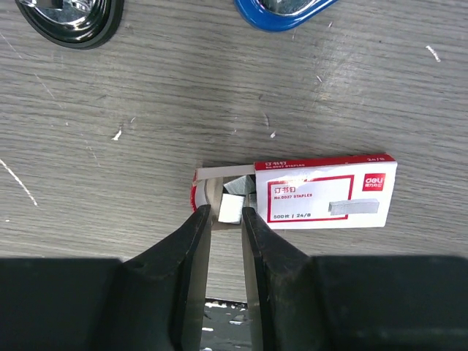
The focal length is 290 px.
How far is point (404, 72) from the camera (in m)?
0.13
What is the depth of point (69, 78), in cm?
13.3
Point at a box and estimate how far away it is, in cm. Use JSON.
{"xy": [338, 191], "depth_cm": 14.0}
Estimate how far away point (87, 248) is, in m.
0.18
